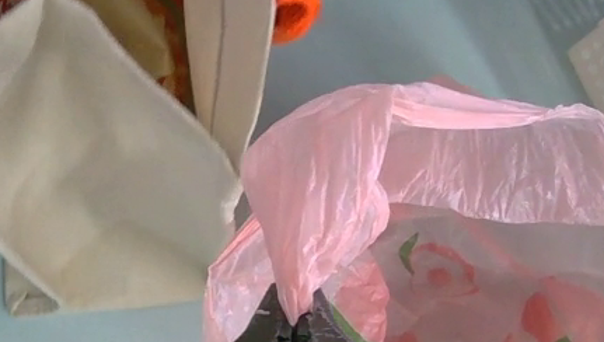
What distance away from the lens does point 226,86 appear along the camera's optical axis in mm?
203

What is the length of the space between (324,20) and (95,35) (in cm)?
34.3

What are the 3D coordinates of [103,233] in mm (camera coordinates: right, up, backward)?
(-124, -39, -375)

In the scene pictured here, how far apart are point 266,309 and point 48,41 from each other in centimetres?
11.8

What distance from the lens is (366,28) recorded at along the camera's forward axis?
0.514 m

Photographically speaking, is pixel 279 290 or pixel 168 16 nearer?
pixel 279 290

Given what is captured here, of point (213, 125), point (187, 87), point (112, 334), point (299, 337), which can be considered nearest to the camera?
point (299, 337)

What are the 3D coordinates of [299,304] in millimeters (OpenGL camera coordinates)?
(-1, -27, -120)

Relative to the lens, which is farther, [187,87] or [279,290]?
[187,87]

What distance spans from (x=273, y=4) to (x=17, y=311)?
0.920 feet

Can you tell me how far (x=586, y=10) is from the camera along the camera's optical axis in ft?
1.954

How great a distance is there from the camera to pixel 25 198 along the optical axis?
266 mm

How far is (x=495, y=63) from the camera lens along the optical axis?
543 millimetres

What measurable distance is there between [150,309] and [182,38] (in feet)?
0.586

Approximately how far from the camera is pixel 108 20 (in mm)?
333

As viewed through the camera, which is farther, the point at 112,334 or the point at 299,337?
the point at 112,334

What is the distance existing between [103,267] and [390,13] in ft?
1.037

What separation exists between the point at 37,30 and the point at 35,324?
0.251 m

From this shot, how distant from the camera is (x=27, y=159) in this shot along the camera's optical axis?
24.0 cm

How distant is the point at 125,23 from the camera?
32.5 cm

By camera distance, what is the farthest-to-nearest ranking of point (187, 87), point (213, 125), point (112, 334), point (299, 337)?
point (112, 334) > point (187, 87) > point (213, 125) > point (299, 337)

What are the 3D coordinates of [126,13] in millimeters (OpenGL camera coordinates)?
(-91, 81, -321)

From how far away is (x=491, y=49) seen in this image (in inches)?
21.50
